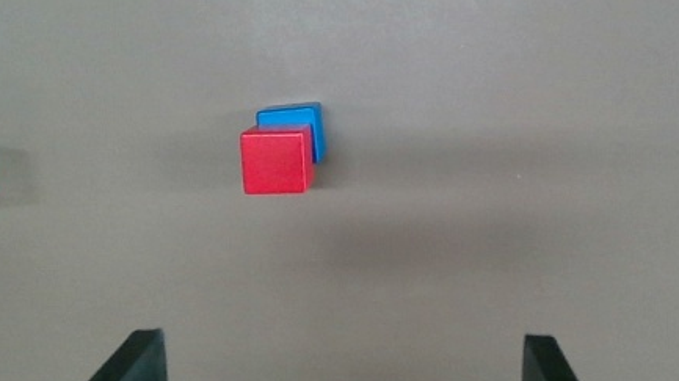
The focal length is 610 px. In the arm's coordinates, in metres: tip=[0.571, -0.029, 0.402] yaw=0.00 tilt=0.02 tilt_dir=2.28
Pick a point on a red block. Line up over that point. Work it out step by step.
Red block: pixel (276, 154)
Going straight down, the gripper lands at: (379, 146)
Gap right in the picture ≈ -0.077 m
Gap up in the picture ≈ 0.008 m
Picture right, in the arm's axes = (cos(yaw), sin(yaw)) = (cos(0.00), sin(0.00)) = (1.000, 0.000)
Picture up, in the arm's axes = (-sin(yaw), cos(yaw)) = (0.000, 1.000)
Move = gap right · picture right + gap up · picture up = -0.077 · (1.000, 0.000) + 0.008 · (0.000, 1.000) = (-0.077, 0.008) m
New position = tip + move = (0.571, -0.029) + (-0.077, 0.008) = (0.494, -0.021) m
Distance to move = √((-0.077)² + 0.008²) = 0.077 m
Lined up already (within 0.02 m)? 0.077 ≥ 0.02, so no
